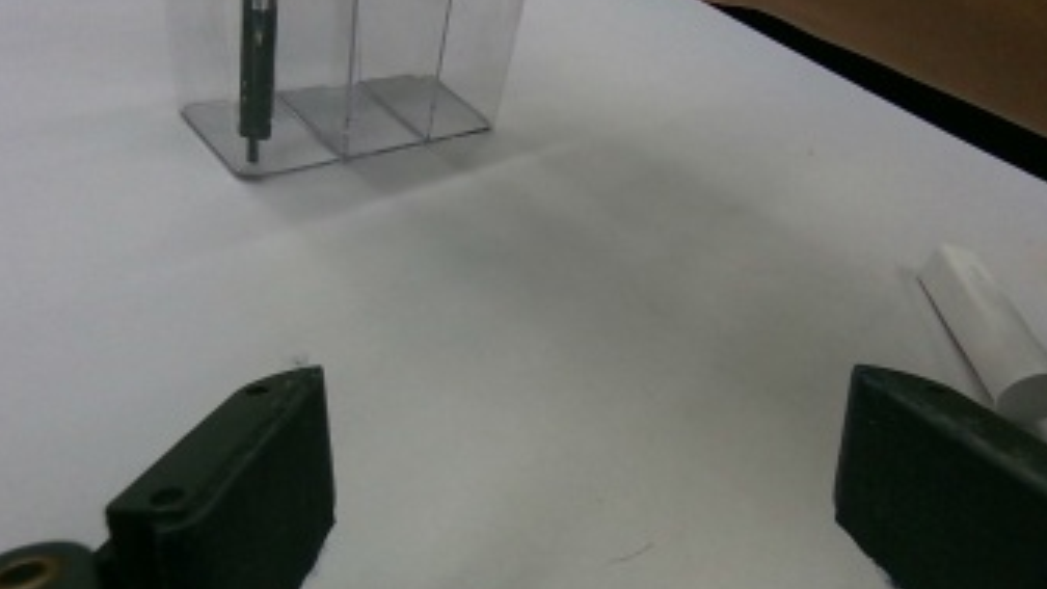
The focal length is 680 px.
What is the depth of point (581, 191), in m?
0.31
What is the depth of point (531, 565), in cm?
17.2
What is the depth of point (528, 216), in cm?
28.1
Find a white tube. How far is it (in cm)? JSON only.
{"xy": [1029, 391], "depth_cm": 25.1}
